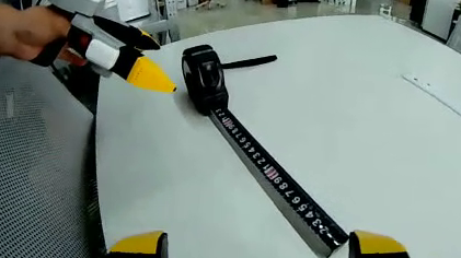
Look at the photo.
camera depth of the tape measure (centimetres) ... 30
the numbered blade physical width (centimetres) ... 3
